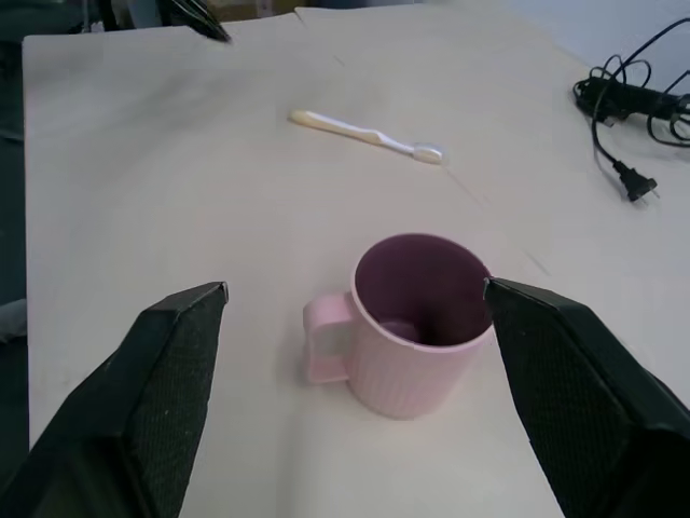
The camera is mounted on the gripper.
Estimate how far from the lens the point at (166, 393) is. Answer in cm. 6.6 cm
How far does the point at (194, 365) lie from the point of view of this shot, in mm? 79 mm
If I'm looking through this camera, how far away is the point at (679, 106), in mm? 521 mm
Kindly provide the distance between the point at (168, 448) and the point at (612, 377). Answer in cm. 6.7 cm
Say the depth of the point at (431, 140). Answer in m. 0.490 m
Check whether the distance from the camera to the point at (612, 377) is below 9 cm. Yes
